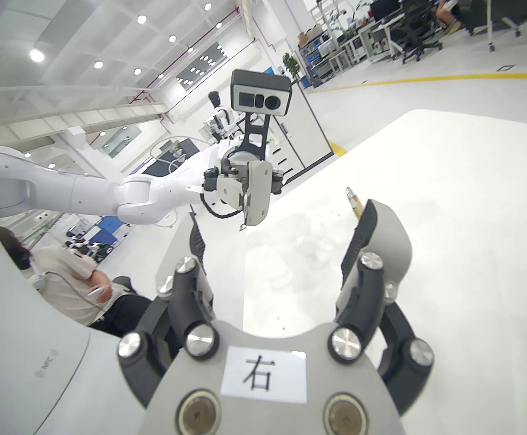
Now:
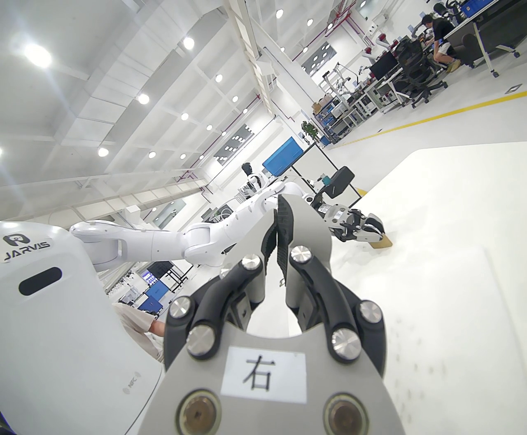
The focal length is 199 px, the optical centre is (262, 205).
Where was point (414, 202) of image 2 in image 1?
[405, 172]
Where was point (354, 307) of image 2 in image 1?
on the gripper
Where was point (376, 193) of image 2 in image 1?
[360, 153]
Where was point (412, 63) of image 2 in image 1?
[415, 12]
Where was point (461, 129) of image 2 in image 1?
[443, 98]
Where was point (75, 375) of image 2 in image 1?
out of view
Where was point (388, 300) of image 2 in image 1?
hidden
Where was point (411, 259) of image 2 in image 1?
hidden
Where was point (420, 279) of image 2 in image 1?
hidden
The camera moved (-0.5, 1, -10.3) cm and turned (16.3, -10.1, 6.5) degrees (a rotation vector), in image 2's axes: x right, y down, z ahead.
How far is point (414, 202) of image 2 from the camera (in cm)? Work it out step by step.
Same point in image 1: (405, 172)
Lens distortion: small
Corrected for the turn = (405, 172) rotated by (-16.3, 10.1, -6.5) degrees = (460, 208)
Shift in x = 460 - 414 = 46 px
Pixels from centre = 460 - 262 = 198 px
Depth = (focal length × move right - pixels from centre × move ahead) / shift = (199 × (-0.5) - 198 × (-10.3)) / 46 = (-99.5 - (-2039.4)) / 46 = 1939.9 / 46 = 42.2 cm
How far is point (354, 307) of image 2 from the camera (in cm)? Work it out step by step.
Same point in image 1: it moves with the camera, so can't triangulate
Depth ≈ 7.1 cm
